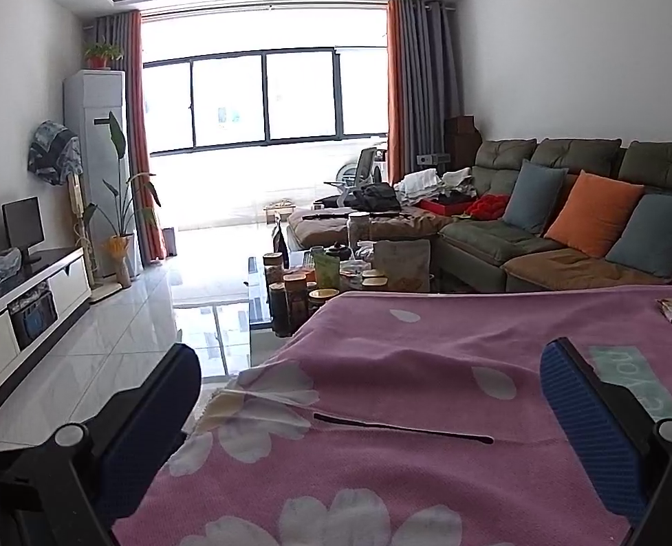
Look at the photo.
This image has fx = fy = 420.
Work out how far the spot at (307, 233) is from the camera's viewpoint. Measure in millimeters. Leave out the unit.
2443
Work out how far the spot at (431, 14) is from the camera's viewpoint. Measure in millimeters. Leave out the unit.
3452
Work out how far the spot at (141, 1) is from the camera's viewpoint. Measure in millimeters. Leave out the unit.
2804
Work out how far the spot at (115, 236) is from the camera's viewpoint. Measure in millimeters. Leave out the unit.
3067
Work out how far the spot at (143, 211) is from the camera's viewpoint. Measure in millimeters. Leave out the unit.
3371
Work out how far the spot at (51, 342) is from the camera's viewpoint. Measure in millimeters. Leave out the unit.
1955
